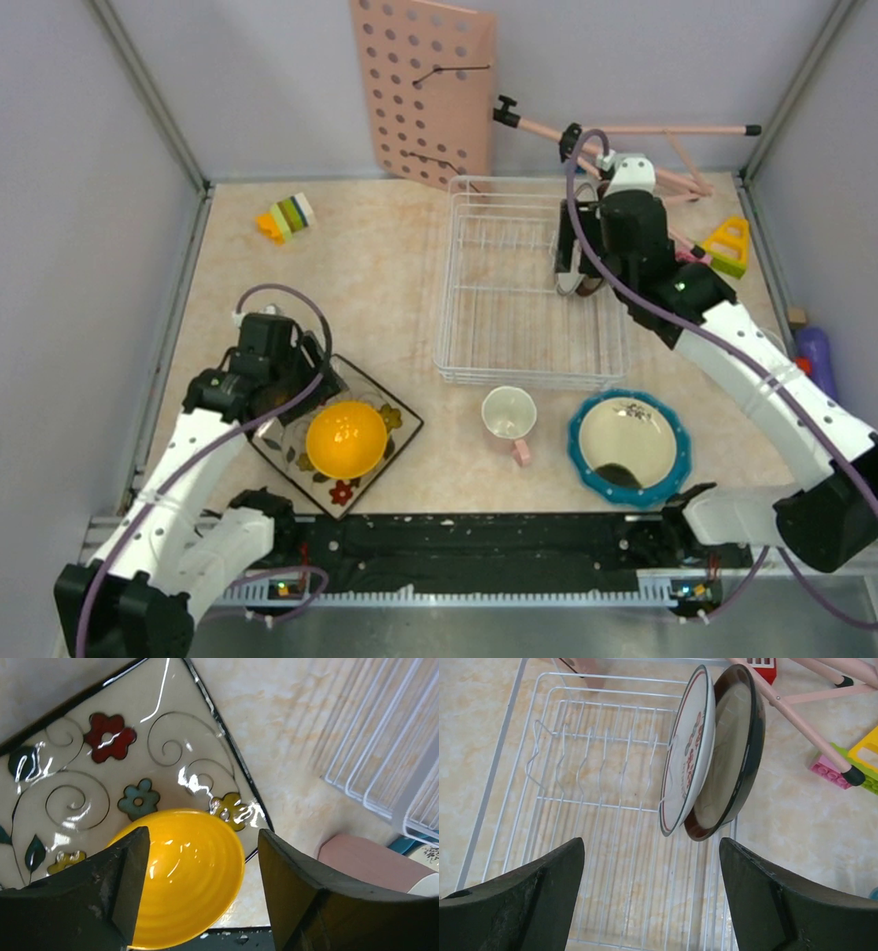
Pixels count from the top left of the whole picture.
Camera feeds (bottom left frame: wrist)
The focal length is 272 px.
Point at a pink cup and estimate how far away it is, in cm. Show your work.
Position in the image: (370, 860)
Endpoints: (324, 843), (417, 883)
Apparent span = √((417 − 324)² + (883 − 843)²) = 101 px
Actual span ≈ 10.7 cm
Depth = focal length × actual span ÷ apparent span = 272 × 10.7 ÷ 101 = 28.8 cm
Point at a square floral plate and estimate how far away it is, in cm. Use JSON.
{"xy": [88, 775], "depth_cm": 20.5}
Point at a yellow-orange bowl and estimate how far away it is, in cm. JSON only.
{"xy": [195, 869], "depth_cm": 25.4}
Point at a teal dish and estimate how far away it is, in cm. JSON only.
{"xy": [426, 853], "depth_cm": 44.9}
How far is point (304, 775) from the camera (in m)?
0.305
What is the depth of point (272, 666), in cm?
24.5
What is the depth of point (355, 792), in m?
0.348
